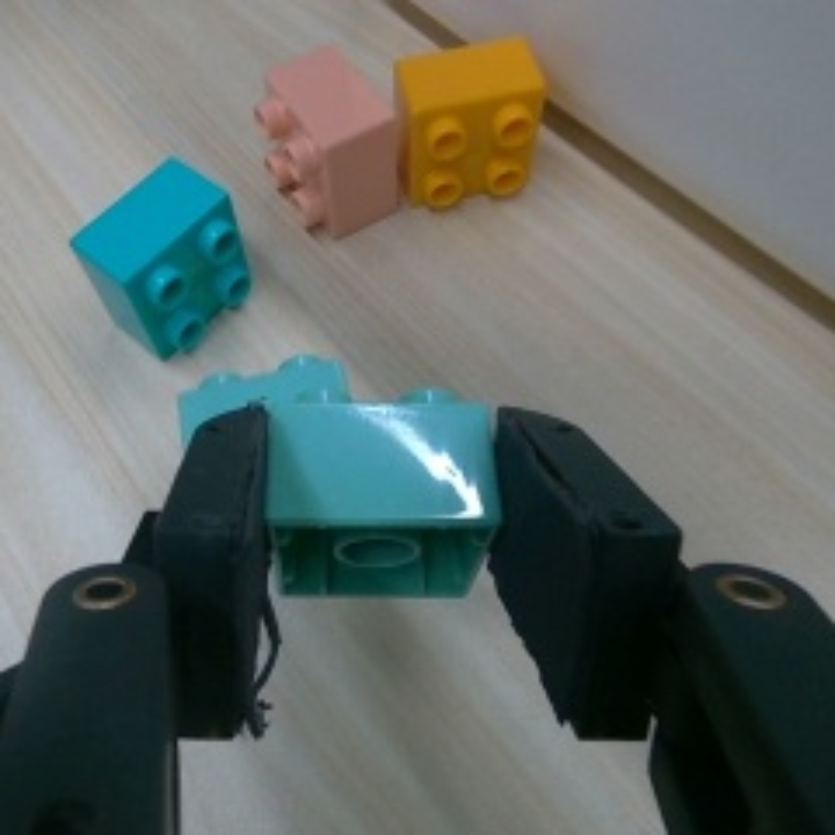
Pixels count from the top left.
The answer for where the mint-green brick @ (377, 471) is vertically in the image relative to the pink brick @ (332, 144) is down.
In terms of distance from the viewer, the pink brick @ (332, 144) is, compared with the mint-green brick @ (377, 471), farther.
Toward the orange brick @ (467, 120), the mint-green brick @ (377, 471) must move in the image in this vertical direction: up.
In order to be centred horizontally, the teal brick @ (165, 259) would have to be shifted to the right.
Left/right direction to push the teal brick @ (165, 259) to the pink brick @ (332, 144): right.
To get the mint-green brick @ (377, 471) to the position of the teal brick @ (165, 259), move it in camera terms 1.6 in to the left, 1.6 in up and 2.5 in forward.
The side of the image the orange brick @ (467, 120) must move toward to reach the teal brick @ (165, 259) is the left.
